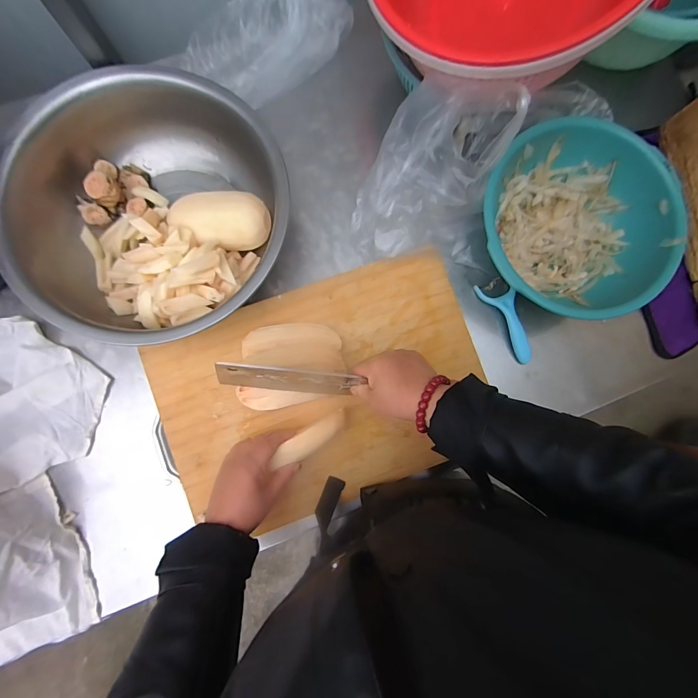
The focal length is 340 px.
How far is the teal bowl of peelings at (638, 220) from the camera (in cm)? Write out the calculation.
Edge pixels: (483, 218), (687, 218)
Actual span ≈ 30.7 cm
Apparent span = 687 - 483 = 204 px
Distance = focal length * actual span / apparent span = 340 * 30.7 / 204 = 51.2 cm
